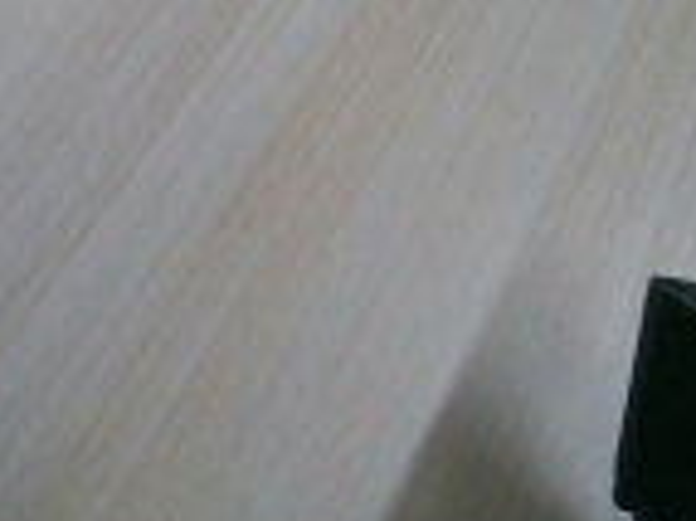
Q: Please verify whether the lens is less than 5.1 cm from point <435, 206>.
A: No.
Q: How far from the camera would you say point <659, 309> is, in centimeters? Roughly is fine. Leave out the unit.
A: 9
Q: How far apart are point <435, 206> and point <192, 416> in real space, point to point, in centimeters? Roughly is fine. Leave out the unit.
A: 4
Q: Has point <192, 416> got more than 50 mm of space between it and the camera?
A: Yes.
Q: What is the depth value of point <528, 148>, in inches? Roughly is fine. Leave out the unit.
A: 5
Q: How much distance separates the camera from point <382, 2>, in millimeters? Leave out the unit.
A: 134
